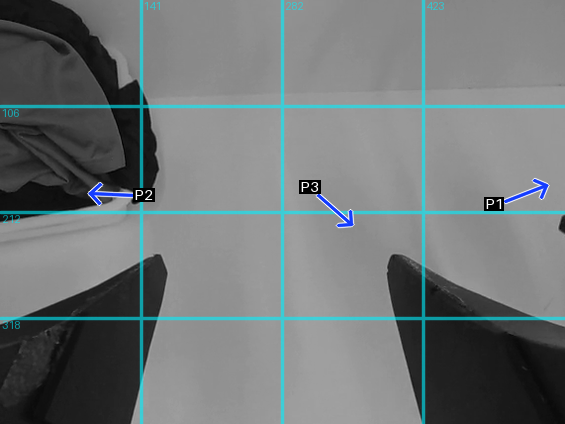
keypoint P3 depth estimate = 55.2 cm
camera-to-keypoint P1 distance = 61.1 cm
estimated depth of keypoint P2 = 42.9 cm
